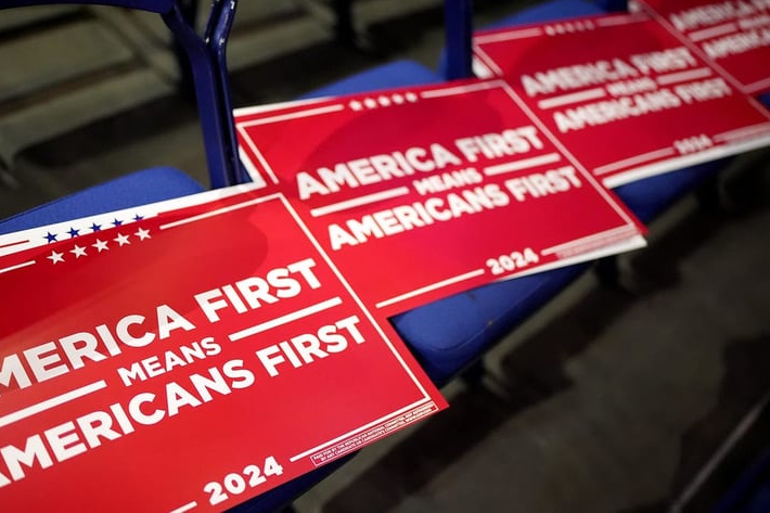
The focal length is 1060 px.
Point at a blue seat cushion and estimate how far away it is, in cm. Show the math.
Position in the image: (467, 310)
Edge pixels: (380, 66), (484, 349)
Size in the image = √((484 − 380)² + (349 − 66)²) = 302 px
Actual size ≈ 38.9 cm
Depth = focal length × actual size ÷ size in the image = 1060 × 38.9 ÷ 302 = 136.5 cm
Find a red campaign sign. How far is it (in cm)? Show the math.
Position in the image: (432, 188)
Edge pixels: (246, 152), (640, 230)
Size in the image = √((640 − 246)² + (230 − 152)²) = 402 px
Actual size ≈ 54.9 cm
Depth = focal length × actual size ÷ size in the image = 1060 × 54.9 ÷ 402 = 144.8 cm
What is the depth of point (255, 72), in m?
2.557
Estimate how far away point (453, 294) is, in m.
1.340
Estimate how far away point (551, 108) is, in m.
1.604
